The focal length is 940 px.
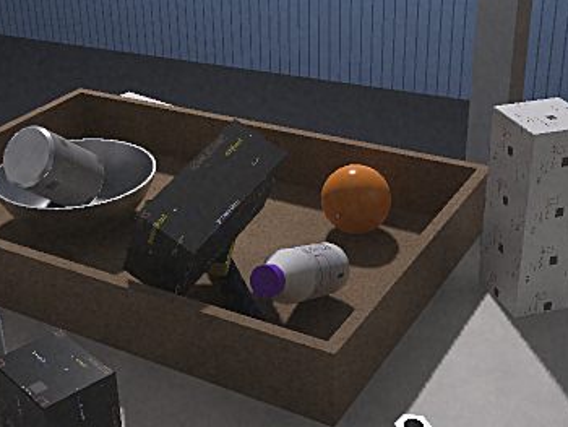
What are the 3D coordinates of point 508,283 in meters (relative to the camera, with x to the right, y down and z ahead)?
(0.218, 0.068, 0.936)

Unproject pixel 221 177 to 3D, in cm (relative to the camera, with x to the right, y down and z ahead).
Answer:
(-6.0, -3.4, 88.8)

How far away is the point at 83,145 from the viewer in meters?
1.18

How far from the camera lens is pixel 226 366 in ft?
2.71

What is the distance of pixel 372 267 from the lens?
1018 millimetres

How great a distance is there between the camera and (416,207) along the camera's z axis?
1.12 metres

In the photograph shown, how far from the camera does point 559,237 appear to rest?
35.69 inches

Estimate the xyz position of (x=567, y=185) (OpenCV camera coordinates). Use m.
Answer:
(0.259, -0.026, 0.882)

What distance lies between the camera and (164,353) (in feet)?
2.82

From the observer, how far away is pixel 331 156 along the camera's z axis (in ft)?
3.78

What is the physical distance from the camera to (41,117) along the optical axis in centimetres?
125.0

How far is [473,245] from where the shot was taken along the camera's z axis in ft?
3.48
